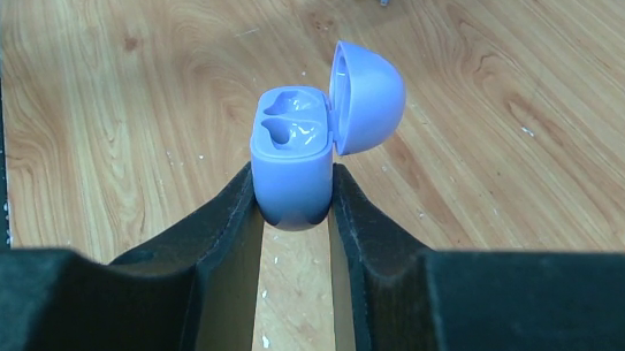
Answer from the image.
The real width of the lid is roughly 2.0 centimeters.
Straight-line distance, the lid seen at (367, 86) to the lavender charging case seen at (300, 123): 2.1 centimeters.
